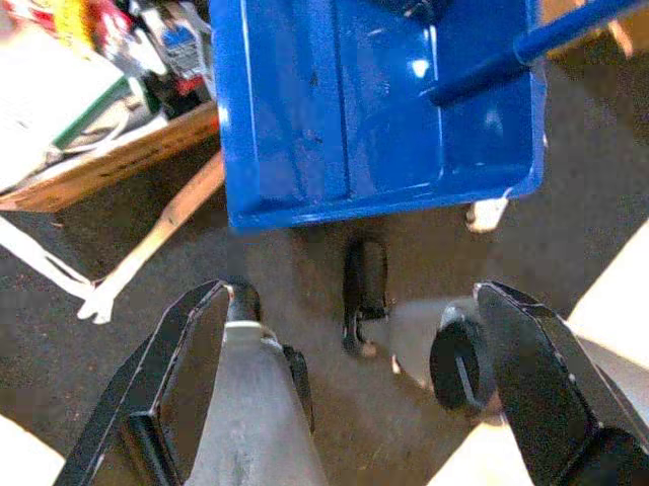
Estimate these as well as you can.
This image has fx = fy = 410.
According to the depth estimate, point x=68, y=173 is 17.9 inches from the camera.
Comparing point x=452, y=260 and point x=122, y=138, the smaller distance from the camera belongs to point x=122, y=138.
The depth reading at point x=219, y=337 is 4.0 inches.
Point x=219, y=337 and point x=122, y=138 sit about 19.1 inches from each other.
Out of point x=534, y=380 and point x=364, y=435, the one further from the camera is point x=364, y=435.
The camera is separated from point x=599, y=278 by 32.1 inches.
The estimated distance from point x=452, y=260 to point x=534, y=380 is 26.4 inches.
